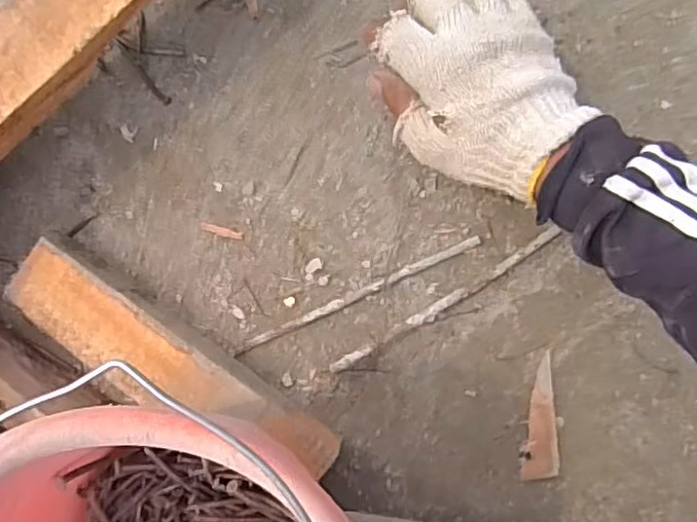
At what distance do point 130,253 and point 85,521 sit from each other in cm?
19.7

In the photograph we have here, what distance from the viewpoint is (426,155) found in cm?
39.7

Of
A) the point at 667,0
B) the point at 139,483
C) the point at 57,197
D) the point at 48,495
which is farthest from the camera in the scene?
the point at 57,197

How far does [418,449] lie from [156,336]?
20.9 centimetres

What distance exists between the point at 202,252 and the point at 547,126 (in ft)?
0.868

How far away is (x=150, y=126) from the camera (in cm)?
49.0

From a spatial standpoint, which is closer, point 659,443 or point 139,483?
point 139,483

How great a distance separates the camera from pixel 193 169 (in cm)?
48.7

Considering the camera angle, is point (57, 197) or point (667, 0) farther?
point (57, 197)

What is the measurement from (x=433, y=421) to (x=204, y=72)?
31.2 cm

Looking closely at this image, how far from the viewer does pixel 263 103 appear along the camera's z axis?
48.1 cm

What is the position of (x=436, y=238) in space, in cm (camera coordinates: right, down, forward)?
(6.5, -1.5, 46.8)

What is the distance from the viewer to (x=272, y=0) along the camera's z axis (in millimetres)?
479

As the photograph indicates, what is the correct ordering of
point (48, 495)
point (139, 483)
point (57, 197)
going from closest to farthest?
point (48, 495)
point (139, 483)
point (57, 197)

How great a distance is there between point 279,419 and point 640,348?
0.265 m

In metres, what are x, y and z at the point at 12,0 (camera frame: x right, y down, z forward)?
(-0.200, -0.154, 0.391)

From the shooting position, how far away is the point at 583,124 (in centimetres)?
35.7

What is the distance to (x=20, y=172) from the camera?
505 mm

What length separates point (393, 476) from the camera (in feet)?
1.551

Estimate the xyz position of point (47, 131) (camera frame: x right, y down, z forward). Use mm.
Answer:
(-228, -97, 493)

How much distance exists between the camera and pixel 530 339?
0.463 m

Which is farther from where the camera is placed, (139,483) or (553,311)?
(553,311)

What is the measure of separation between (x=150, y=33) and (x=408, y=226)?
242 millimetres
